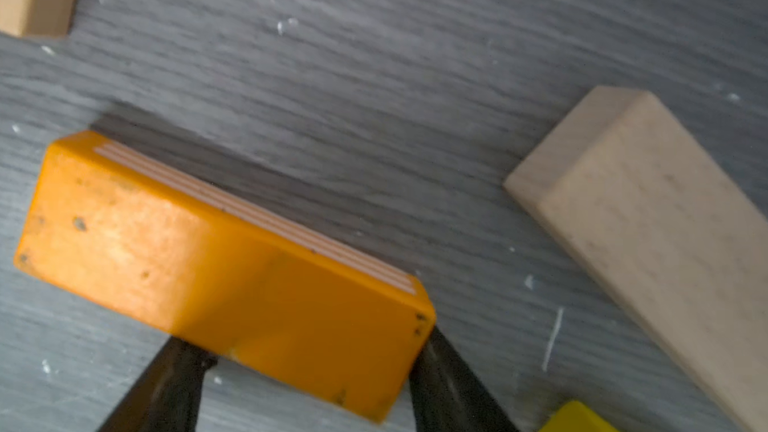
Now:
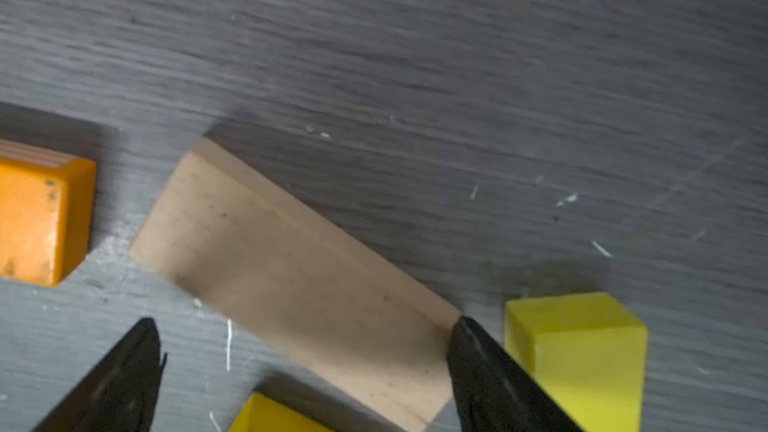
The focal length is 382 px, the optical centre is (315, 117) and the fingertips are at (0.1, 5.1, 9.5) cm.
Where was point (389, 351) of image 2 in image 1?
out of view
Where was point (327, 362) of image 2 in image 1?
[733, 378]
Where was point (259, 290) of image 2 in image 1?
[680, 276]
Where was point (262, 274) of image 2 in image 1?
[692, 253]
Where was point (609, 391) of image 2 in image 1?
out of view
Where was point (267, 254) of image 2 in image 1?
[706, 233]
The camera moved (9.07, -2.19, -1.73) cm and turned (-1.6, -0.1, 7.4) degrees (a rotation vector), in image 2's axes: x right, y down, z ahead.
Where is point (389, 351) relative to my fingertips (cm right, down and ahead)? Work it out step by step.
Match in image 1: out of view, so can't triangulate
Depth: about 9.7 cm
Right of the camera: about 1.9 cm
Down from the camera: about 5.5 cm
Offset = (right, down, depth) - fingertips = (1.9, 5.5, 9.7) - (0.1, 5.1, 9.5) = (1.8, 0.4, 0.2) cm
Is that point where the fingertips would close? yes
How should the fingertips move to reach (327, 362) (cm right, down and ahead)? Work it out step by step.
Match in image 1: (733, 378)
Lens distortion: small
With the camera's turn undone = (733, 378) rotated by (1.6, 0.1, -7.4) degrees = (757, 308)
Parallax in x = 757 - 327 = 430 px
Pixels from centre = 757 - 315 = 442 px
Depth = (focal length * move right - pixels from centre * move ahead) / parallax = (382 * 9.07 - 442 * (-1.73)) / 430 = (3464.74 - (-764.66)) / 430 = 4229.4 / 430 = 9.8 cm
Right of the camera: about 0.3 cm
Down from the camera: about 5.9 cm
Offset = (right, down, depth) - fingertips = (0.3, 5.9, 9.8) - (0.1, 5.1, 9.5) = (0.2, 0.8, 0.3) cm
Is that point where the fingertips would close? yes
